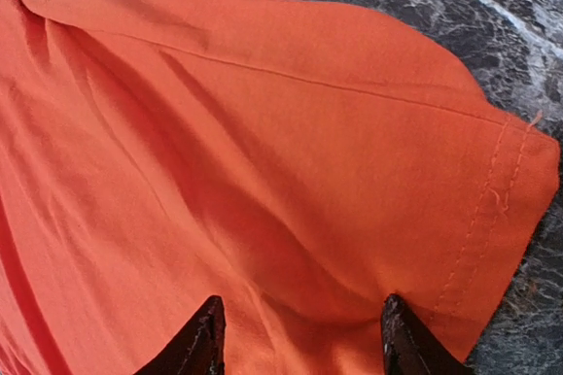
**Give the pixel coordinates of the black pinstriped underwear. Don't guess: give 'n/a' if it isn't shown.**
n/a

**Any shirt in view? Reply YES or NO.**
YES.

